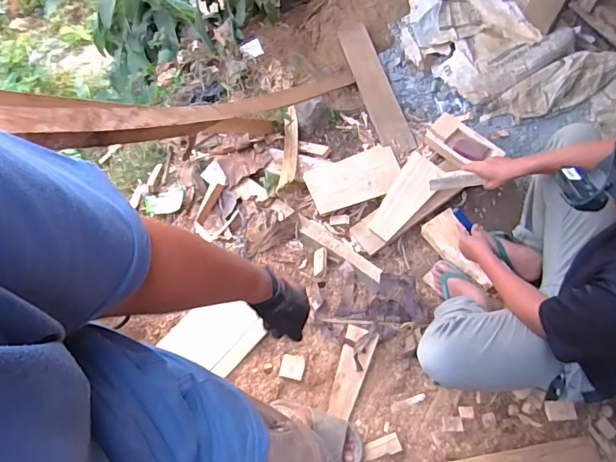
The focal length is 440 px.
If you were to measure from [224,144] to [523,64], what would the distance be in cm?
116.7

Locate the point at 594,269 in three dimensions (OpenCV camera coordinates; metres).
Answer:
(0.582, 0.078, 0.885)

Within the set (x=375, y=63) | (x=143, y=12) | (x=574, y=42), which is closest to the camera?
(x=574, y=42)

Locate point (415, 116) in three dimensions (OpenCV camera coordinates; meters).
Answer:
(0.426, -0.452, 1.724)

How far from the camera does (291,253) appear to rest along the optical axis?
152.6 cm

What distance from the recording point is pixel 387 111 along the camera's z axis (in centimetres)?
170.6

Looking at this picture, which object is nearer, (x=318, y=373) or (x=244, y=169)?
(x=318, y=373)

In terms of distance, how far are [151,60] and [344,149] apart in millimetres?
1342

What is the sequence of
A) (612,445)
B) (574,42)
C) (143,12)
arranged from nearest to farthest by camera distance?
(612,445), (574,42), (143,12)

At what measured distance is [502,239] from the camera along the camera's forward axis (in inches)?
54.65

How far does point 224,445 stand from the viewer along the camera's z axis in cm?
46.4

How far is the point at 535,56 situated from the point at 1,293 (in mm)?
1734

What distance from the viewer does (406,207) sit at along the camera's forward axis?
4.784 feet

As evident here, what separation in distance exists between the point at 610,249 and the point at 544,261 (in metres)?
0.364

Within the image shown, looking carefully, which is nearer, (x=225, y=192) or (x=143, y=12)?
(x=225, y=192)

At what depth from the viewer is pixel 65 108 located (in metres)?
0.695

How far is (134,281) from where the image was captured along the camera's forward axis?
1.054 ft

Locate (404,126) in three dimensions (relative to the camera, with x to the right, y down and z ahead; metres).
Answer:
(0.367, -0.399, 1.659)

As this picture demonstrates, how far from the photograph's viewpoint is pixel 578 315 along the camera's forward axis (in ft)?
2.746

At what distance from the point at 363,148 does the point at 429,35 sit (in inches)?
19.77

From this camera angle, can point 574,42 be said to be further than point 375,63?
No

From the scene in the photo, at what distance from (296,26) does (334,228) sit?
1251 mm

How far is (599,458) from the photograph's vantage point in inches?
45.66
